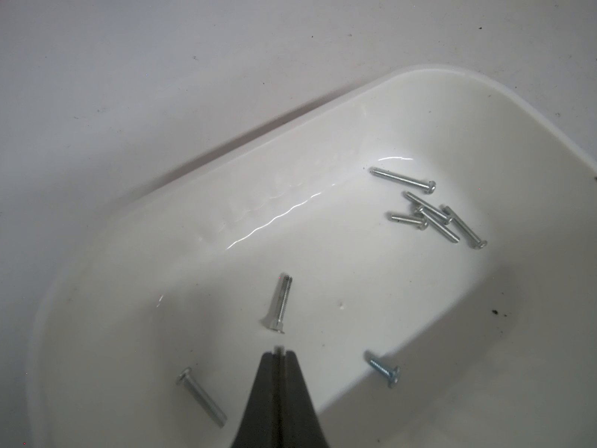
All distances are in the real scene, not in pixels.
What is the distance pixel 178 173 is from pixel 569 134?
321 millimetres

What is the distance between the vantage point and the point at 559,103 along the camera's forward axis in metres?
0.236

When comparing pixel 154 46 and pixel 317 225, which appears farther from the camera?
pixel 154 46

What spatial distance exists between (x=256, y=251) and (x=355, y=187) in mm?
84

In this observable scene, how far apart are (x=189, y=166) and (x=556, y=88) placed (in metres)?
0.329

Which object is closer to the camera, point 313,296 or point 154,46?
point 313,296

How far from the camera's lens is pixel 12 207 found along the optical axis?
0.167m

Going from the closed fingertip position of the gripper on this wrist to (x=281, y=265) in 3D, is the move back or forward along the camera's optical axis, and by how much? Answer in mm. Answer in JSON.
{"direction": "forward", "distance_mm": 69}

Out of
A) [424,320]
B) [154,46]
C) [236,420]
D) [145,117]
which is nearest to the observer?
[236,420]

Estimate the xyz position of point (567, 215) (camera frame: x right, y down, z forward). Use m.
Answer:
(0.142, -0.004, 0.144)

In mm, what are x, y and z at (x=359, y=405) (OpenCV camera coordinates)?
(33, 94, 143)

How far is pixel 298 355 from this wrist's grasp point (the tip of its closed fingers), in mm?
58

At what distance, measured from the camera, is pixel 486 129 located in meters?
0.155

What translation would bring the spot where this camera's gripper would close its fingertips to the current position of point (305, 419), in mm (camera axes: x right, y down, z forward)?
(9, -2, -31)

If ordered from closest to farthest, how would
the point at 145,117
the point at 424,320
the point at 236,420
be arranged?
the point at 236,420
the point at 424,320
the point at 145,117

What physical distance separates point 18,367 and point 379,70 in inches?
13.16

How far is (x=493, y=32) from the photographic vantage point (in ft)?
0.865

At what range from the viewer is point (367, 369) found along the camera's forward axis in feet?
0.491

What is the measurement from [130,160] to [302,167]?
0.137 meters

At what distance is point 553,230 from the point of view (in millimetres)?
153

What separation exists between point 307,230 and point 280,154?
0.055 meters

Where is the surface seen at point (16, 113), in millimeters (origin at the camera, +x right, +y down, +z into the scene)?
(-241, -89, 194)

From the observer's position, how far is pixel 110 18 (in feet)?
0.784

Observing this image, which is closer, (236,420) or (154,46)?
(236,420)

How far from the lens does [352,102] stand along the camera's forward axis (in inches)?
5.55

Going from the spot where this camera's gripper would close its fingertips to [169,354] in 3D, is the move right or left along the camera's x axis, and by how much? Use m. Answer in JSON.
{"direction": "left", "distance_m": 0.068}

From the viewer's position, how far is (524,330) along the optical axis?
0.165 metres
